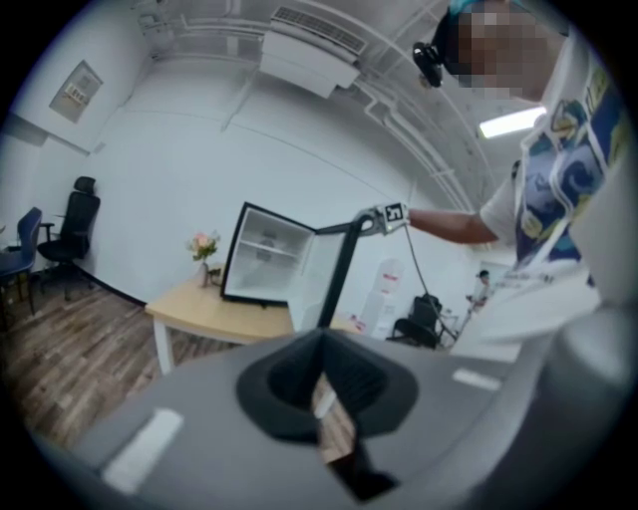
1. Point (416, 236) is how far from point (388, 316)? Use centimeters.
145.0 cm
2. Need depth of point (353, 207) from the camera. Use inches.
69.7 in
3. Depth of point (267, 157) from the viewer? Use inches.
52.3 in
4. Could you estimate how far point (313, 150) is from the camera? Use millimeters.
1492 mm
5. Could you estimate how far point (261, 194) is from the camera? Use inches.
53.6 in
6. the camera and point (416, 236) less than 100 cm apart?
No
